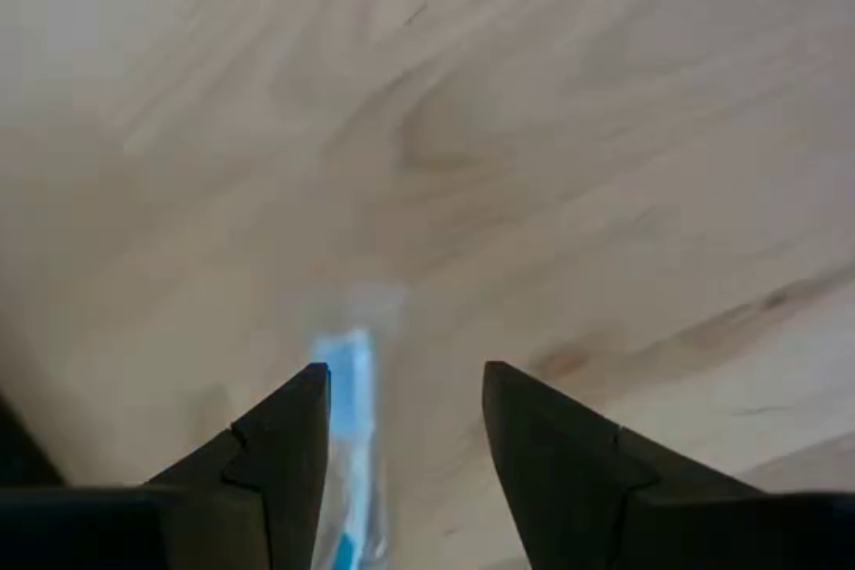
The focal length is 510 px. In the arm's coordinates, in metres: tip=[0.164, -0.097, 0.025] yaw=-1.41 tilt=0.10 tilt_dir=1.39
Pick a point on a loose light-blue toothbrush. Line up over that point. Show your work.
Loose light-blue toothbrush: pixel (350, 380)
Spot straight below the gripper: (403, 316)
Gap right in the image ~ -0.016 m
Gap up in the image ~ -0.021 m
Image right, in the arm's axes = (cos(yaw), sin(yaw)) = (cos(-1.41), sin(-1.41)) = (0.160, -0.987)
Image up, in the arm's axes = (-sin(yaw), cos(yaw)) = (0.987, 0.160)
Move = gap right * image right + gap up * image up = -0.016 * (0.160, -0.987) + (-0.021) * (0.987, 0.160) = (-0.023, 0.012) m
Goal = tip + move = (0.164, -0.097) + (-0.023, 0.012) = (0.141, -0.085) m
Length of the move = sqrt((-0.023)**2 + 0.012**2) = 0.026 m
Already lined up (within 0.02 m)? 0.026 >= 0.02, so no
